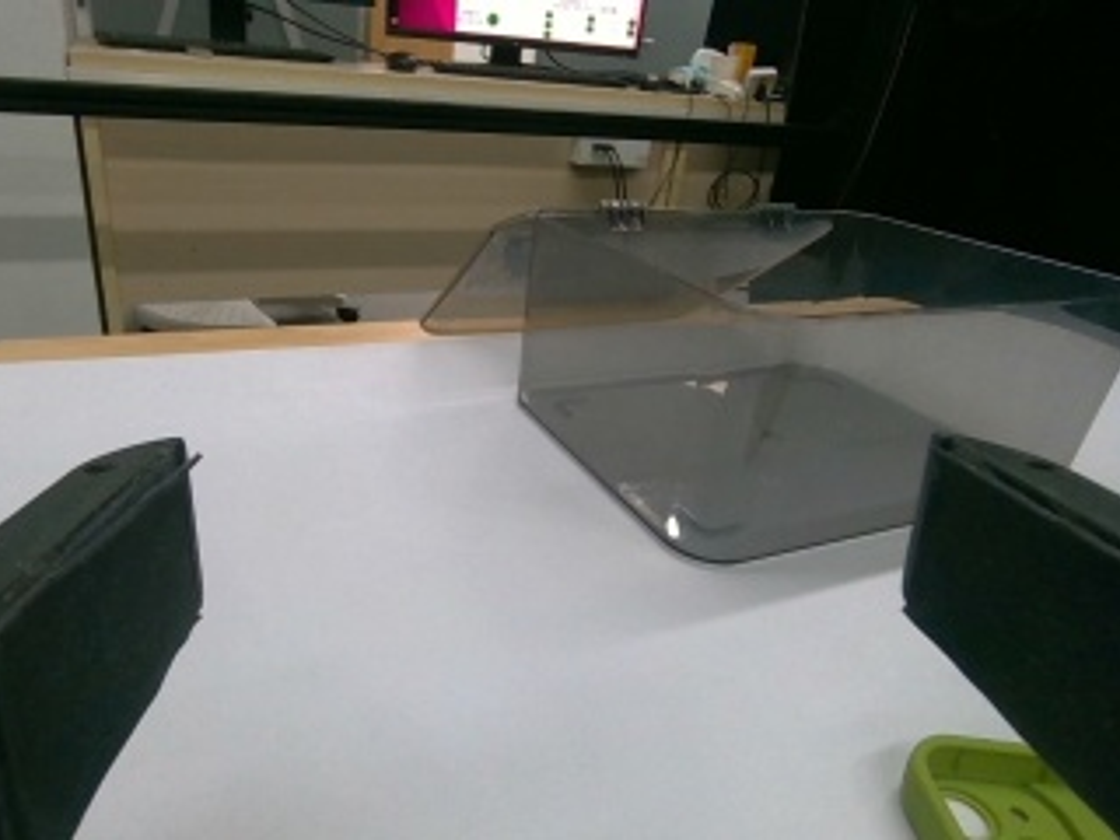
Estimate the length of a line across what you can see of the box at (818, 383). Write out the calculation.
Real size ~ 25.9 cm
Endpoints: (520, 388), (1112, 379)
Size in the image = sqrt((1112 - 520)**2 + (388 - 379)**2) = 592 px
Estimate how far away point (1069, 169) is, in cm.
128.1
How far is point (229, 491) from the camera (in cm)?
30.1
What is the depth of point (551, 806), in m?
0.185
